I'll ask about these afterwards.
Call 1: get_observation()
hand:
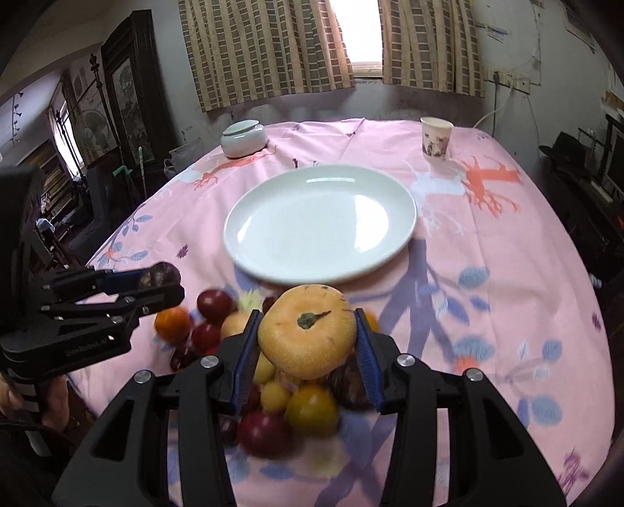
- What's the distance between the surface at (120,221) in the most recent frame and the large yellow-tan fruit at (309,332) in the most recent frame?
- 2225 millimeters
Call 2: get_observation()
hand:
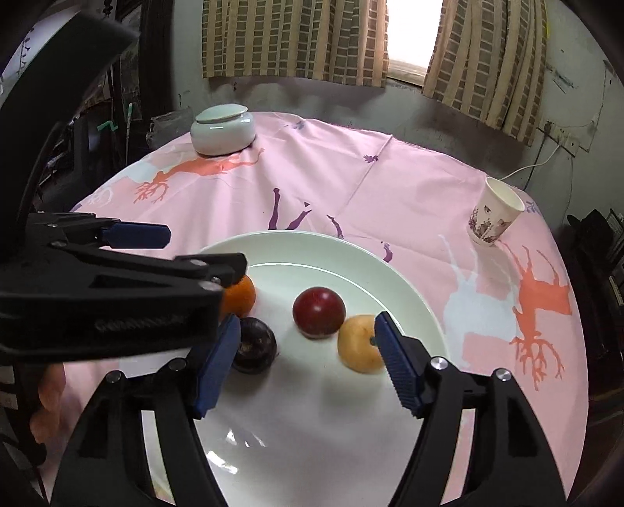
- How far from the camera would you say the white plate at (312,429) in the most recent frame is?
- 139 millimeters
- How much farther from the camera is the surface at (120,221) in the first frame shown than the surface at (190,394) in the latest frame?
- 1525 millimeters
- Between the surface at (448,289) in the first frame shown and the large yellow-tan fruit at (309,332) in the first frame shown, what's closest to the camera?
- The large yellow-tan fruit at (309,332) in the first frame shown
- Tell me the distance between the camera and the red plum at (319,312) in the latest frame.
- 166 millimeters
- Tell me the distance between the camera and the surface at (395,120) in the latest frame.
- 841 millimeters
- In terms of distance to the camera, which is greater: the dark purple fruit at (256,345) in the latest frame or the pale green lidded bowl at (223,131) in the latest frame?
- The pale green lidded bowl
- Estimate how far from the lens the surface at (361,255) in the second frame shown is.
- 217 millimeters
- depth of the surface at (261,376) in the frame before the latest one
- 174 millimeters
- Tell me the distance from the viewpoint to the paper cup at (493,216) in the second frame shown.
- 246 millimeters
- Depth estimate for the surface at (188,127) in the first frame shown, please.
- 1394 millimeters
